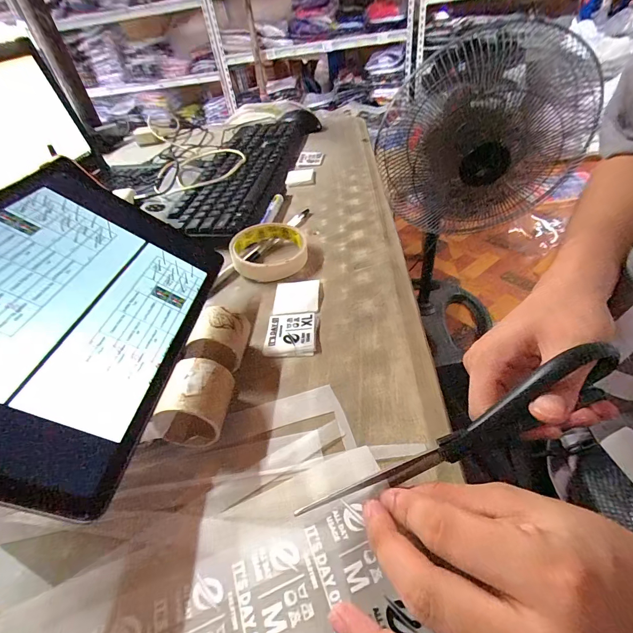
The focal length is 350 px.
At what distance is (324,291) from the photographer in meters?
0.350

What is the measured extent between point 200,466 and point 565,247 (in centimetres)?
30.4

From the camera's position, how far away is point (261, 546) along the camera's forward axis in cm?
18.3

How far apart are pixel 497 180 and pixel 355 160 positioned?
0.379 m

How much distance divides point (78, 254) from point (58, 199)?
5.9 centimetres

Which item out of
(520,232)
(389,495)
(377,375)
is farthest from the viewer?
(520,232)

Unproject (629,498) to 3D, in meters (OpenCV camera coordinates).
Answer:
(0.264, 0.153, 0.294)

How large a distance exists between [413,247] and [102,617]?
188.1cm

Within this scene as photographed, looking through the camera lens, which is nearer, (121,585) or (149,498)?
(121,585)

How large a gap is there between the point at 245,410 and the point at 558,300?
0.220 metres

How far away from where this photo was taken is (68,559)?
189 millimetres

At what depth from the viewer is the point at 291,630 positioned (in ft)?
0.520

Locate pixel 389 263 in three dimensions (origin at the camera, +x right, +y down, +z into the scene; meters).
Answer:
(0.077, -0.056, 0.370)

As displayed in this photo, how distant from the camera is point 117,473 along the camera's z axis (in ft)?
0.594

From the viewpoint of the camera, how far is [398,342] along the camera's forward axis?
287mm

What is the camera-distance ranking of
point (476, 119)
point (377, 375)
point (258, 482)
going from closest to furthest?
1. point (258, 482)
2. point (377, 375)
3. point (476, 119)

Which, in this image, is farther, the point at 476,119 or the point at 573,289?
the point at 476,119

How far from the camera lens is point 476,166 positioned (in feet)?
2.538

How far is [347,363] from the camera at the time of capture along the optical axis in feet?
0.902

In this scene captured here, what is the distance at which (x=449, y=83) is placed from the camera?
30.99 inches

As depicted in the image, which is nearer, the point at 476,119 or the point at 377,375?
the point at 377,375

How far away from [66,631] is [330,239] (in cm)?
38.8

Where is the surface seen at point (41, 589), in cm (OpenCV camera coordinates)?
(-14.6, 14.5, 18.1)
